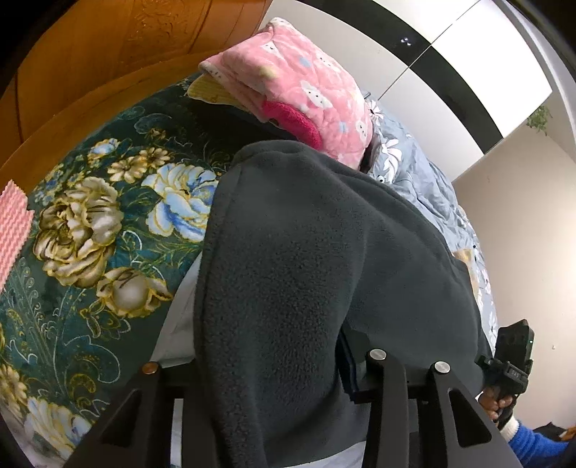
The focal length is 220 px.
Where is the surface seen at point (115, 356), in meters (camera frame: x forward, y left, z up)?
(0.219, 0.255, -0.153)

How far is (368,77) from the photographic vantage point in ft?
3.613

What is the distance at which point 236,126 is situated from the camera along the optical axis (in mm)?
564

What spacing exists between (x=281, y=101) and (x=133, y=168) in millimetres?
334

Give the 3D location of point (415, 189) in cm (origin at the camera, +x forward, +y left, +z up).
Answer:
(82.0, -54.0, 27.2)

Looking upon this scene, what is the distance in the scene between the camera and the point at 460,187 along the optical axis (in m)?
2.540

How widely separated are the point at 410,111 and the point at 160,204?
1711mm

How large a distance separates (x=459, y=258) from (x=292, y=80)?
96.5 cm

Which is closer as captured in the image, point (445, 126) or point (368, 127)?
point (368, 127)

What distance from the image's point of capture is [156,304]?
0.953 ft

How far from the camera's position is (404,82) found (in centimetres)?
104.2

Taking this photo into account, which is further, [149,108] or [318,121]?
[149,108]

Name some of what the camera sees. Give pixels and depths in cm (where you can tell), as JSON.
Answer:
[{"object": "folded pink quilt", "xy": [302, 90], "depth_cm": 32.2}, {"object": "dark grey fleece garment", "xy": [306, 252]}, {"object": "green floral blanket", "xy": [90, 223]}, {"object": "wooden headboard", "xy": [119, 58]}]

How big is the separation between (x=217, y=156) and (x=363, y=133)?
14.24 inches

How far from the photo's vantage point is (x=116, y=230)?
29.6 centimetres

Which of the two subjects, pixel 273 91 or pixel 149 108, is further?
pixel 149 108

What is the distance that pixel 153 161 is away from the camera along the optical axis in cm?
39.0

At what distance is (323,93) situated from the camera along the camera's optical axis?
346 mm
